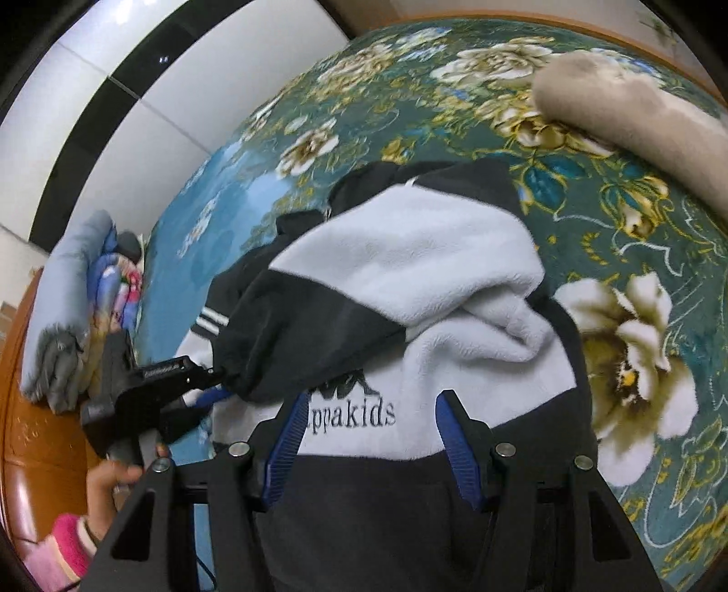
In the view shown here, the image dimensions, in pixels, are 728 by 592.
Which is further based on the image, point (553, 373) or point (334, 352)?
point (334, 352)

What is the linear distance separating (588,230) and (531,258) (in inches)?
3.56

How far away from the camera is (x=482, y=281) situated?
15.6 centimetres

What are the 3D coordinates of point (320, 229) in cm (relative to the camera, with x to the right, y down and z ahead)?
(-4.4, -8.1, 23.9)

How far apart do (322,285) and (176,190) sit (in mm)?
1522

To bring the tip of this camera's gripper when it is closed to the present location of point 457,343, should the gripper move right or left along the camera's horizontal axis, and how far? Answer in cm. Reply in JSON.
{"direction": "right", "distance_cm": 5.4}

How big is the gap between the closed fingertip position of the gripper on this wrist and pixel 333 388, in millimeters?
117

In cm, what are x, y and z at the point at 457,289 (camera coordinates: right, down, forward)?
(5.3, -1.8, 16.2)

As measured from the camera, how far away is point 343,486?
0.644 feet

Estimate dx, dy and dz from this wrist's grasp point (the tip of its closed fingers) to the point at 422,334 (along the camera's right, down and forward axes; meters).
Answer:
(0.033, -0.028, 0.049)

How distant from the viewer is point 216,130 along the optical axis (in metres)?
1.058

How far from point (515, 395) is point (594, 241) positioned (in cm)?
14.5

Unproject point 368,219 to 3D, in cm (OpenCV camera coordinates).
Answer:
(-0.1, -8.3, 22.2)

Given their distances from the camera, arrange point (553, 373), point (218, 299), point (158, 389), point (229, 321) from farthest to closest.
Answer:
point (218, 299)
point (229, 321)
point (158, 389)
point (553, 373)

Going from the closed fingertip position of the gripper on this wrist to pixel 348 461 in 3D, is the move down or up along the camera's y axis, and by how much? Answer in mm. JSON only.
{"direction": "down", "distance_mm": 75}

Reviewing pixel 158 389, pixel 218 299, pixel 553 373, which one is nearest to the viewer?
pixel 553 373

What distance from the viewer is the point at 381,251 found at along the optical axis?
0.206 meters

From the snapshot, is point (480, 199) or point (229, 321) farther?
point (229, 321)

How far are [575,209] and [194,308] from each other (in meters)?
0.601

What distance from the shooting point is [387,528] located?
165 mm

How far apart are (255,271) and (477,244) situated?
0.779 ft

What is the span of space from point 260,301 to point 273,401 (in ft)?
0.338

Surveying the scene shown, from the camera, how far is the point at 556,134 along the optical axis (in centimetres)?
20.9

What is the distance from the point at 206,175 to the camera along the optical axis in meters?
0.818

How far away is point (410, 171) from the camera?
0.249 meters

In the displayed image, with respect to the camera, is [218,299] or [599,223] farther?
[218,299]

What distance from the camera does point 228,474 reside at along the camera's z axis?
62 millimetres
